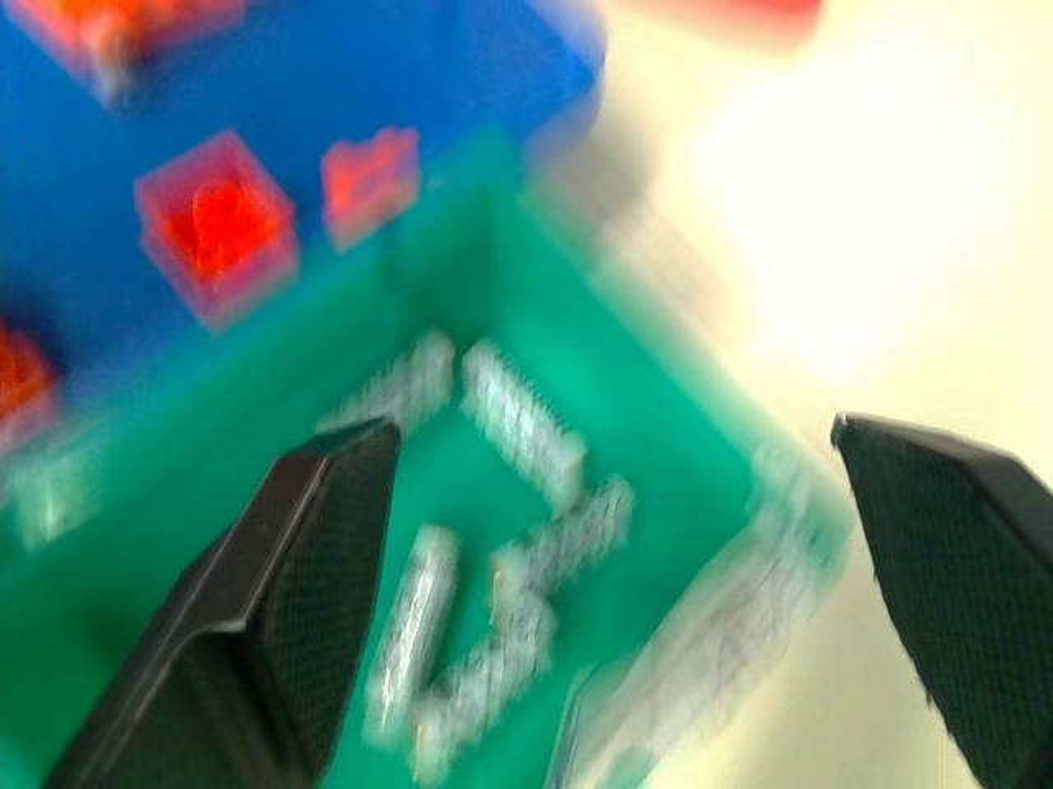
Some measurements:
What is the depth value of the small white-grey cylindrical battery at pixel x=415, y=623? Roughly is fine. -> 18 centimeters
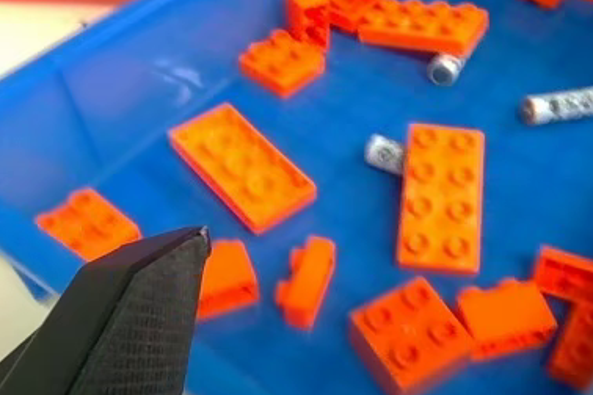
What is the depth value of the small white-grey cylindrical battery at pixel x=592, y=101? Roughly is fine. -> 29 centimeters
